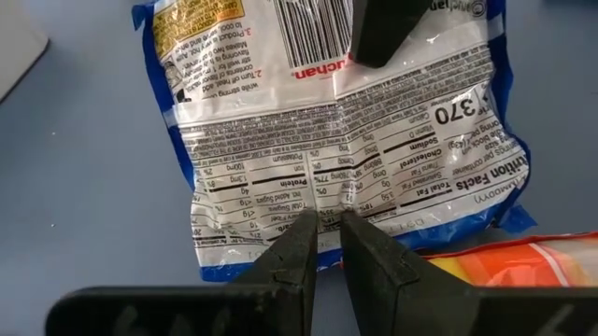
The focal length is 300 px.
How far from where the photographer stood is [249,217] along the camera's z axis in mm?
109

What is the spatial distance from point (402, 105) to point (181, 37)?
7.8cm

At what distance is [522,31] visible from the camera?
0.511 ft

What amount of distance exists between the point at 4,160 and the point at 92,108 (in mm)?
63

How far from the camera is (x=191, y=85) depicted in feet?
0.34

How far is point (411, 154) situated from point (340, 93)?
0.03 metres

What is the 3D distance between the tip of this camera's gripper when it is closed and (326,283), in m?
0.03

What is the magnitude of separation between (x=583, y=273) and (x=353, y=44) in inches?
3.97

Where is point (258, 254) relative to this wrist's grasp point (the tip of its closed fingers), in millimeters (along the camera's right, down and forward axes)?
(-26, 11, 1)

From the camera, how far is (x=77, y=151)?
0.18 m

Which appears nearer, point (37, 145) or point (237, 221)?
point (237, 221)

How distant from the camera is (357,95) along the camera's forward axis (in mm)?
100

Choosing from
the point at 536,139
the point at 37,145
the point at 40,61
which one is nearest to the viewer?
the point at 536,139

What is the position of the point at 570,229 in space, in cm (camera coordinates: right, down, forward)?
(9.6, 2.1, 10.7)

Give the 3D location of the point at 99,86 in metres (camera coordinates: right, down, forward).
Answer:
(-0.142, -0.059, 0.210)

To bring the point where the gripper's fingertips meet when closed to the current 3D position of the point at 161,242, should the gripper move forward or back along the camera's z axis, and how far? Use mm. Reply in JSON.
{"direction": "forward", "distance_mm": 30}

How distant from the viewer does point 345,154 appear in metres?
0.10

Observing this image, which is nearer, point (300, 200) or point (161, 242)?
point (300, 200)

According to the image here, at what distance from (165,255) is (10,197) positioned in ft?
0.39

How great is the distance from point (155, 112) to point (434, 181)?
0.16 meters

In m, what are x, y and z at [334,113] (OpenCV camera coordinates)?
(0.011, -0.019, 0.101)

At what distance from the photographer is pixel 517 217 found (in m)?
0.11

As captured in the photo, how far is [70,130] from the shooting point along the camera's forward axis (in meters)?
0.19

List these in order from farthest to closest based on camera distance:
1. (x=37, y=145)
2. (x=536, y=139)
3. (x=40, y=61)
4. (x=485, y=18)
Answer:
1. (x=40, y=61)
2. (x=37, y=145)
3. (x=536, y=139)
4. (x=485, y=18)

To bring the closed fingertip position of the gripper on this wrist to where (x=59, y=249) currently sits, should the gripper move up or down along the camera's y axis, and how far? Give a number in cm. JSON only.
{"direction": "down", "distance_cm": 2.0}

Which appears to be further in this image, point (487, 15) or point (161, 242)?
point (161, 242)

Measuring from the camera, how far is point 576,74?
0.451ft
